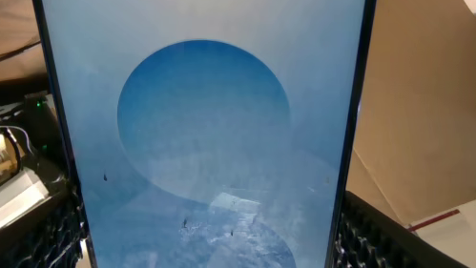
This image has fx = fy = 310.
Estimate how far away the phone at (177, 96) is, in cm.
7.5
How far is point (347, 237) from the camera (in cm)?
8.3
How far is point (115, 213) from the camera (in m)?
0.089
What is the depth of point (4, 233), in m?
0.066
